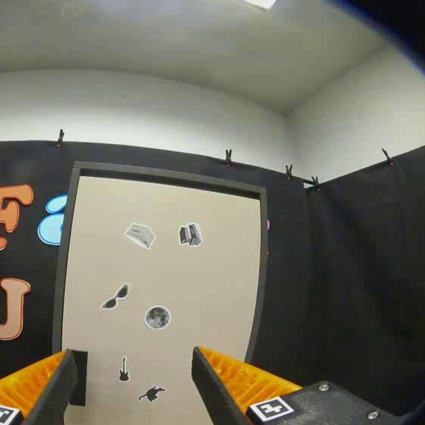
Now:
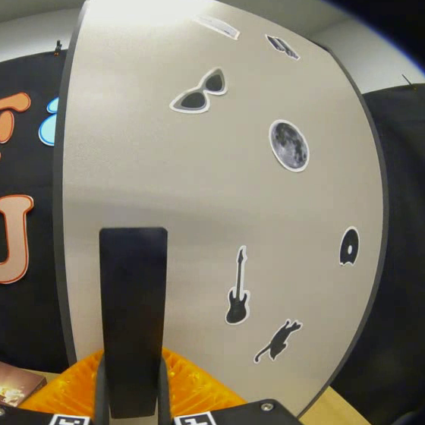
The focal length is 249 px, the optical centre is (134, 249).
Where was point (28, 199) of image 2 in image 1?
[26, 285]
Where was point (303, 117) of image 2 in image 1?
[174, 299]
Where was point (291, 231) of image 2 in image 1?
[152, 354]
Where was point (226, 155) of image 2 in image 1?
[122, 325]
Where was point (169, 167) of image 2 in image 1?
[97, 330]
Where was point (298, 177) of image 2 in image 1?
[160, 332]
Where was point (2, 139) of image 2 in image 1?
[9, 228]
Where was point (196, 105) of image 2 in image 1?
[113, 303]
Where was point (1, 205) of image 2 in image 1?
[4, 284]
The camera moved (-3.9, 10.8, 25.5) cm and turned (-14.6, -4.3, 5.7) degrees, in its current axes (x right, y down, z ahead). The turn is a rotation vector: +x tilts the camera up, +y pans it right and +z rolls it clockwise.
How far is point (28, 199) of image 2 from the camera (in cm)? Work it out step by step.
Same point in image 1: (26, 285)
Lens distortion: too large to triangulate
Depth ≈ 60.0 cm
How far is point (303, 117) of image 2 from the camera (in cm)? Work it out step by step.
Same point in image 1: (174, 299)
Lens distortion: too large to triangulate
Depth ≈ 13.9 cm
